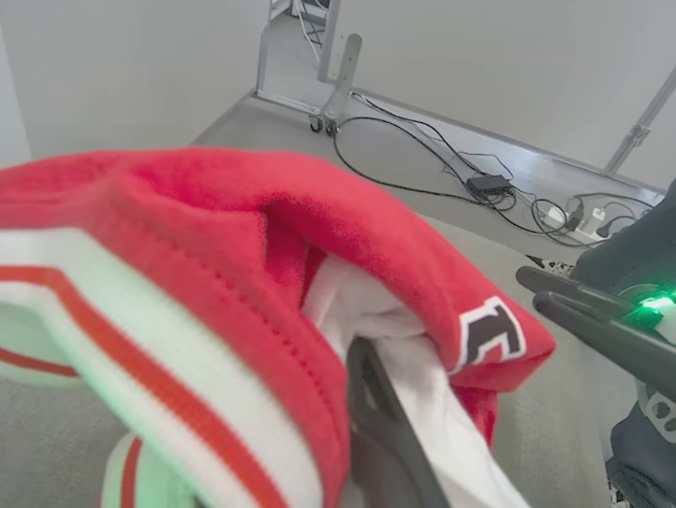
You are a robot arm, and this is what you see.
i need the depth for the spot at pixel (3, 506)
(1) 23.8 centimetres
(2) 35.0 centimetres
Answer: (1) 23.8 centimetres
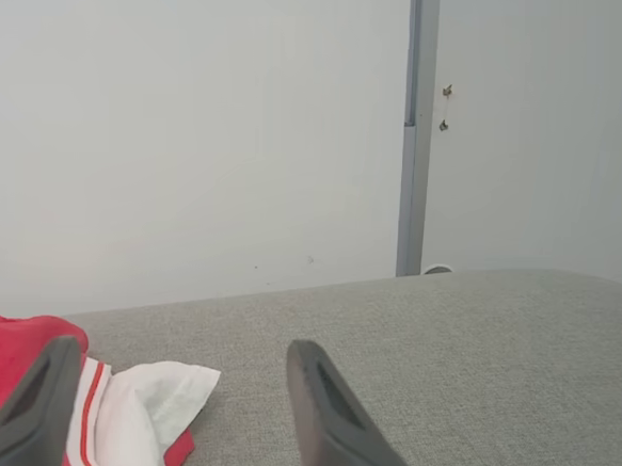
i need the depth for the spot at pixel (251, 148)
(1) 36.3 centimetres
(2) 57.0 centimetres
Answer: (2) 57.0 centimetres
